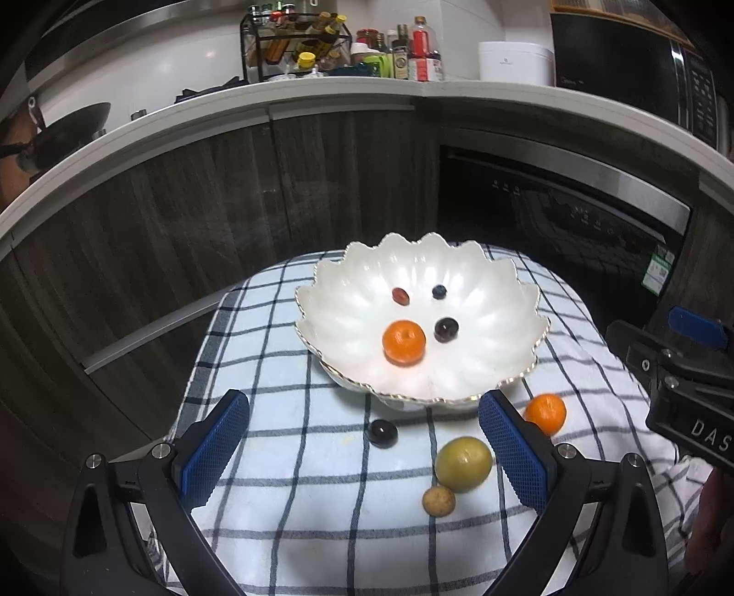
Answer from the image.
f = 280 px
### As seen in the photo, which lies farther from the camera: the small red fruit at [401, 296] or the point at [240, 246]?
The point at [240, 246]

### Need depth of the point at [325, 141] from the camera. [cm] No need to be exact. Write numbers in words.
Forty-nine centimetres

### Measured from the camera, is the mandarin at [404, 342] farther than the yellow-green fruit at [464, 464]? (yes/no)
Yes

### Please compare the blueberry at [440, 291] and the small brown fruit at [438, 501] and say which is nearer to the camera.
The small brown fruit

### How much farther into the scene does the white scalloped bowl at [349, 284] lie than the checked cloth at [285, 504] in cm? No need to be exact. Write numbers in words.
Nineteen centimetres

